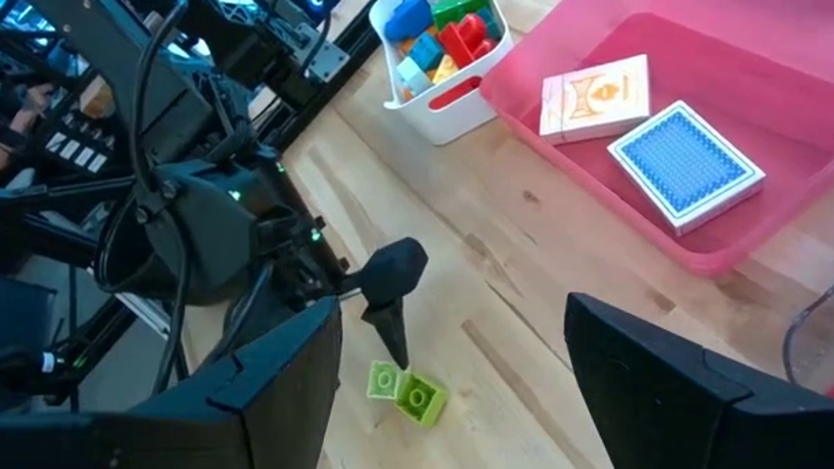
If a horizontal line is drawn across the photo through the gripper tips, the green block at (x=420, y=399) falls below it.
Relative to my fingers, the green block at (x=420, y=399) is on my left.
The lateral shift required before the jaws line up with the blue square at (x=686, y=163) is 19 cm to the right.
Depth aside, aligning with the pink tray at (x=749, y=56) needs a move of 25 cm to the right and 7 cm up.
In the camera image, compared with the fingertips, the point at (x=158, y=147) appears higher.
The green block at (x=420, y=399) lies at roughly 38 cm from the camera.
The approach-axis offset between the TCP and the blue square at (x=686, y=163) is 23 cm.
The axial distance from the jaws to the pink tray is 29 cm.
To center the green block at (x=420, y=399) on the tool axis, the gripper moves 1 cm to the left and 20 cm down.
